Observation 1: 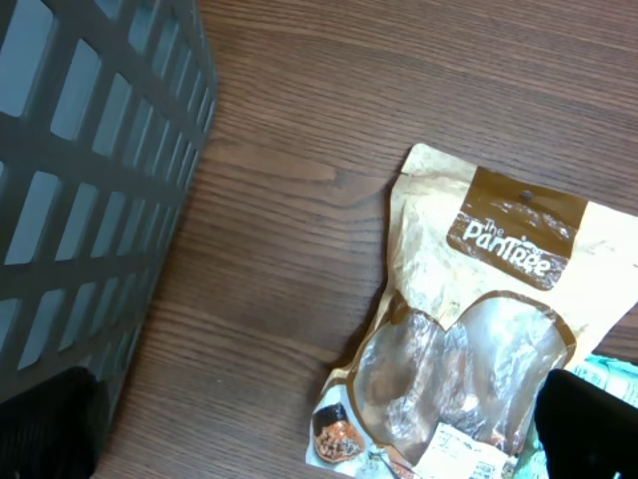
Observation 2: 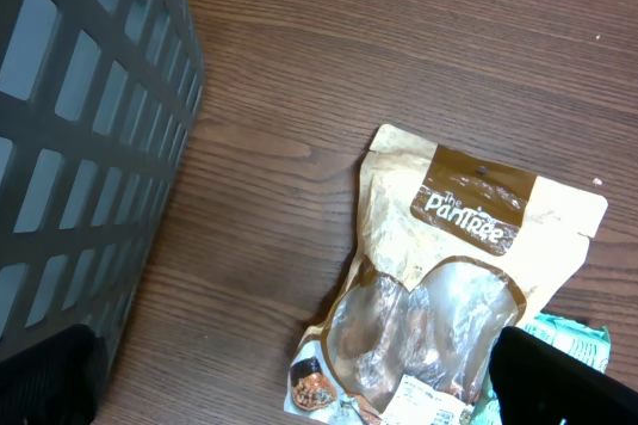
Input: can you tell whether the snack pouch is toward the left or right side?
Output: Right
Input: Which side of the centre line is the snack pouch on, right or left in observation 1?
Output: Right
